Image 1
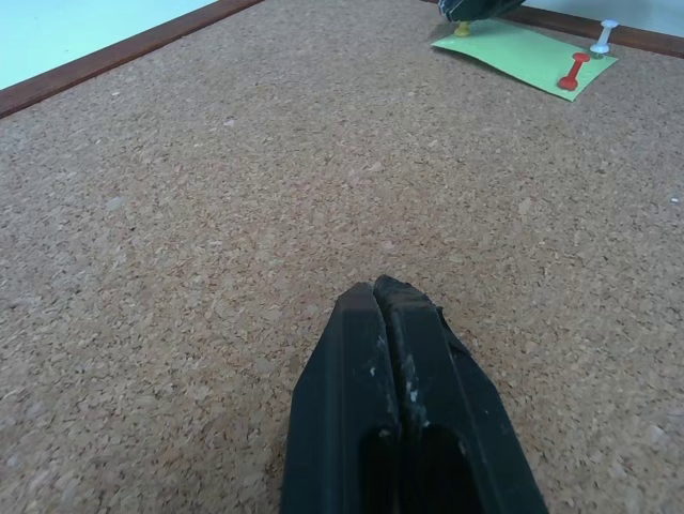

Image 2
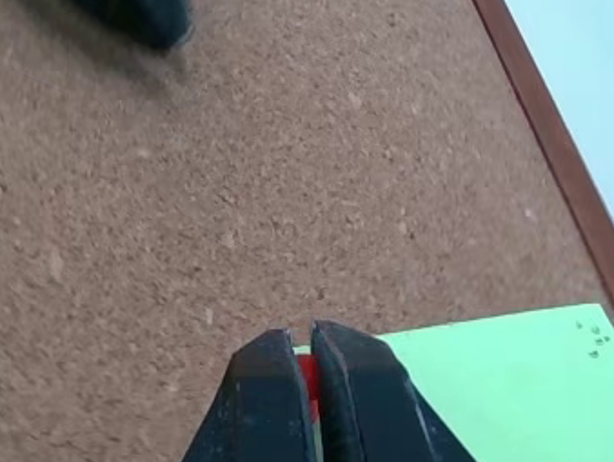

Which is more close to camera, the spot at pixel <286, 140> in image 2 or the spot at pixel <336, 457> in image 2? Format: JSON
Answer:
{"result": "spot at pixel <336, 457> in image 2"}
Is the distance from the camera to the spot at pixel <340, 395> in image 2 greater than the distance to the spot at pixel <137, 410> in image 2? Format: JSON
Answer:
{"result": false}
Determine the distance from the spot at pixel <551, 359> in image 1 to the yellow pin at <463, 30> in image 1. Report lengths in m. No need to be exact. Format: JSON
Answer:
{"result_m": 0.17}
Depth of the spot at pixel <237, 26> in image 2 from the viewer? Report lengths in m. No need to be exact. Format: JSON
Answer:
{"result_m": 0.25}
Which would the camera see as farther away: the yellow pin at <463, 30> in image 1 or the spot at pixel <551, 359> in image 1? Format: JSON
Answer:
{"result": "yellow pin at <463, 30> in image 1"}
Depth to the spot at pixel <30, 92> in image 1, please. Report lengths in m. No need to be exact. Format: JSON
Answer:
{"result_m": 0.18}
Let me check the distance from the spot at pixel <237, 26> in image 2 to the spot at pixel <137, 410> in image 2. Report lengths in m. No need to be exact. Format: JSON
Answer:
{"result_m": 0.15}
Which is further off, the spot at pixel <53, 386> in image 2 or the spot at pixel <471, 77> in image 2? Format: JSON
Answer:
{"result": "spot at pixel <471, 77> in image 2"}
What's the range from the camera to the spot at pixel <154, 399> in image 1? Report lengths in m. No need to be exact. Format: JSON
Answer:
{"result_m": 0.09}
